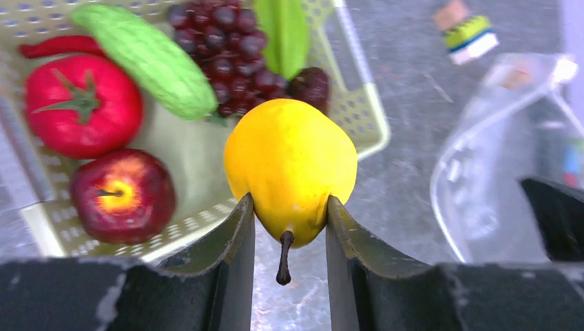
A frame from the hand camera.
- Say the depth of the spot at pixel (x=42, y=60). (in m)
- Roughly 0.257 meters.
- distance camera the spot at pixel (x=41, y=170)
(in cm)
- Close to 20.6 centimeters.
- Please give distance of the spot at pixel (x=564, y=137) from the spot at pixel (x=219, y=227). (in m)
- Estimated: 0.707 meters.
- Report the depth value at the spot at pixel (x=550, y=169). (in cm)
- The depth is 53.4 centimeters.
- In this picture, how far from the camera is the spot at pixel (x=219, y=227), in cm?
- Roughly 10.2 centimeters from the viewpoint.
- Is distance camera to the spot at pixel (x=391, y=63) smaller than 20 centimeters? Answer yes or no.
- no
